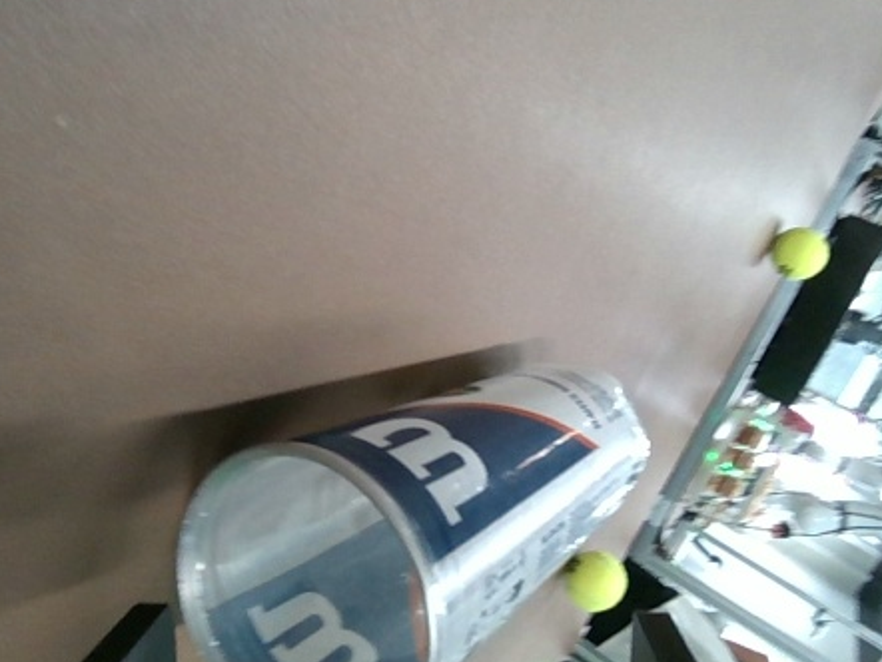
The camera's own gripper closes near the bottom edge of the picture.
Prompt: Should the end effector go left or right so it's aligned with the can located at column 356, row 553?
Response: Left

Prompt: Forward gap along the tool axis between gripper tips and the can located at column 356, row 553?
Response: 3.1 cm

